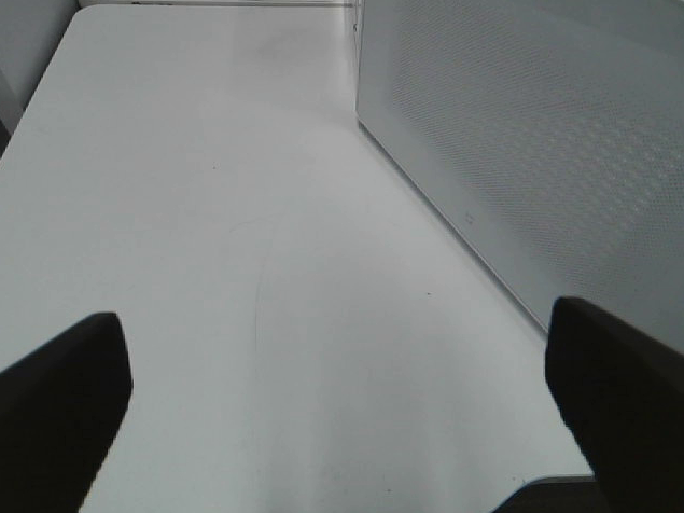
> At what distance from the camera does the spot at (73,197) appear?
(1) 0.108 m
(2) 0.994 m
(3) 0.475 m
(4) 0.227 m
(3) 0.475 m
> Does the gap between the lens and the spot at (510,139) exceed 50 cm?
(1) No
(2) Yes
(1) No
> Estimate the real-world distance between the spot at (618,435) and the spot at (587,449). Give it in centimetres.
1.4 cm
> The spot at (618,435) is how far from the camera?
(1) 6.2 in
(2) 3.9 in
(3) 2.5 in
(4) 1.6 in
(2) 3.9 in
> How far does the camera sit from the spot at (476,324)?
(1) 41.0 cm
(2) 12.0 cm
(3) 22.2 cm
(1) 41.0 cm
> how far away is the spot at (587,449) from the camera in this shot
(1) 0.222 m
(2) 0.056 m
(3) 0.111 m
(3) 0.111 m
